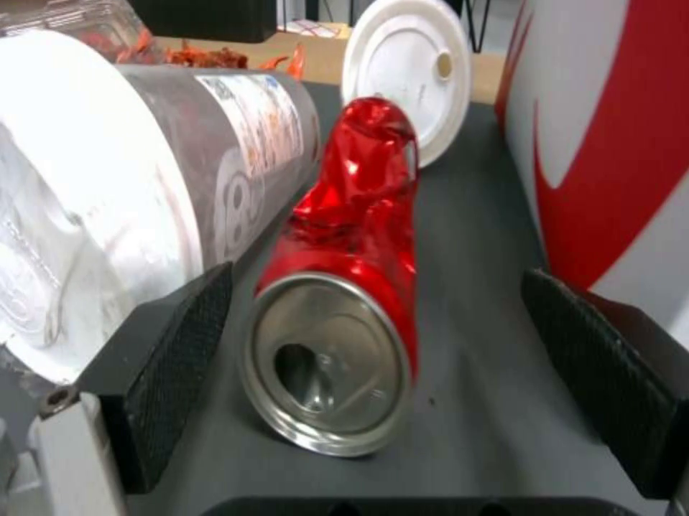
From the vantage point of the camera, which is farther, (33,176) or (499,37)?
(499,37)

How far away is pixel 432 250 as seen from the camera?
198mm

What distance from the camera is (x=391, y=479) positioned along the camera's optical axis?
113 mm

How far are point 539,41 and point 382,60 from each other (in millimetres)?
93

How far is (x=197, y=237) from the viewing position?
0.10 metres

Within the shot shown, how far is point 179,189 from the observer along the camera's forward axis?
0.10 m

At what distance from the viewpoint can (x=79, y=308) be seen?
4.01 inches

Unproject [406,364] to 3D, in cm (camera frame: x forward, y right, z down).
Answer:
(9.8, 1.7, 2.3)

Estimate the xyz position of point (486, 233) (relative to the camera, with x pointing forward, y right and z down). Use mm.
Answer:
(211, 85, -11)

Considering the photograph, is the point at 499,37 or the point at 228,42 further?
the point at 499,37

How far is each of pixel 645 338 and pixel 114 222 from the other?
12.8cm

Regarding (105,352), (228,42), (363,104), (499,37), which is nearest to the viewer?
(105,352)

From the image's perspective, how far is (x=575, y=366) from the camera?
0.10 meters

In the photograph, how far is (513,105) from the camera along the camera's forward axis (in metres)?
0.26

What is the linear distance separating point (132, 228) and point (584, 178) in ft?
0.54

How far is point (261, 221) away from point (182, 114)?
52mm

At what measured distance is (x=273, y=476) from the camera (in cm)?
11.3

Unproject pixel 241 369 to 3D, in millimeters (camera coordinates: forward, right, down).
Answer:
(110, -32, 26)

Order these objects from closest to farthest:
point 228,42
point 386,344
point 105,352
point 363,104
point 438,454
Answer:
1. point 105,352
2. point 386,344
3. point 438,454
4. point 363,104
5. point 228,42

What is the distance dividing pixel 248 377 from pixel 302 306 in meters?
0.03

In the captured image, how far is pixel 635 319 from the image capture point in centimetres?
8.5

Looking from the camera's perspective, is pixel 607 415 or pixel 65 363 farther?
pixel 65 363

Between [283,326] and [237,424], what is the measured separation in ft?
0.14
